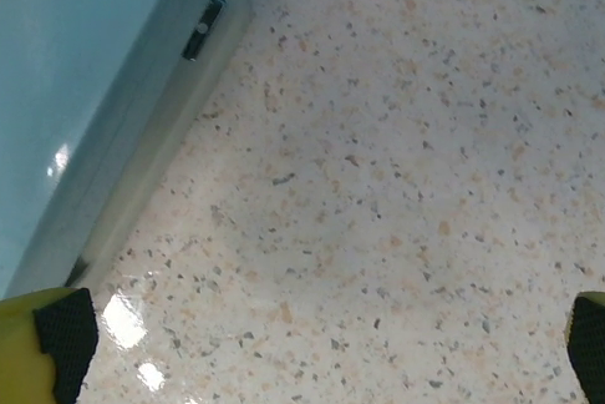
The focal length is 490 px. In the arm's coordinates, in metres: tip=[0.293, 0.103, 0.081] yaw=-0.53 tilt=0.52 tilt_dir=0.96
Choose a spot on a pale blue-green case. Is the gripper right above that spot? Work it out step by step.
Pale blue-green case: at (72, 89)
Spot straight below the gripper: (318, 248)
Error right in the picture ≈ -0.054 m
Error up in the picture ≈ 0.045 m
Picture right, in the arm's axes = (cos(yaw), sin(yaw)) = (cos(-0.53), sin(-0.53)) = (0.863, -0.506)
Picture up, in the arm's axes = (-sin(yaw), cos(yaw)) = (0.506, 0.863)
Move = error right * picture right + error up * picture up = -0.054 * (0.863, -0.506) + 0.045 * (0.506, 0.863) = (-0.024, 0.066) m
Goal = tip + move = (0.293, 0.103) + (-0.024, 0.066) = (0.269, 0.169) m
Length of the move = sqrt((-0.024)^2 + 0.066^2) = 0.070 m
Lined up (within 0.02 m)? 0.070 >= 0.02, so no
